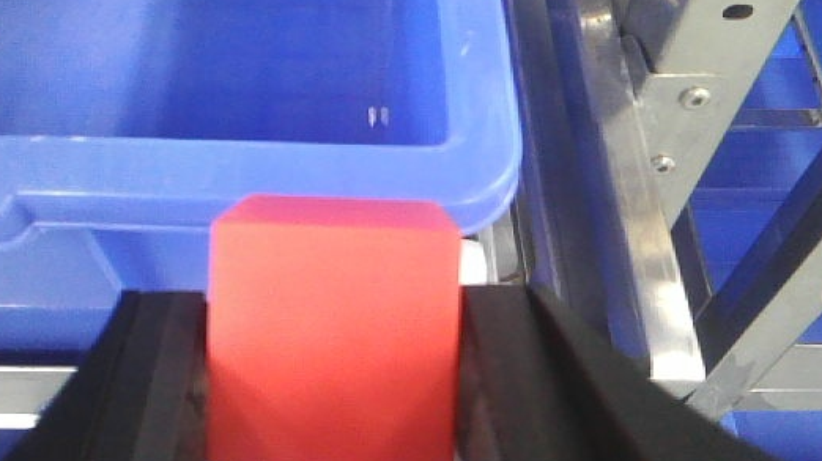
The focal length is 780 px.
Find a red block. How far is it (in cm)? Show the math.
Pixel: (336, 293)
Endpoints: (208, 330), (458, 340)
Apparent span = sqrt((458 - 208)^2 + (340 - 330)^2) = 250 px
Physical span ≈ 3.2 cm
Distance from the camera = focal length * physical span / apparent span = 780 * 3.2 / 250 = 10.0 cm
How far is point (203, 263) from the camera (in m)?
0.23
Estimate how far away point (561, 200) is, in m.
0.40
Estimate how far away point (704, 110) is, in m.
0.38
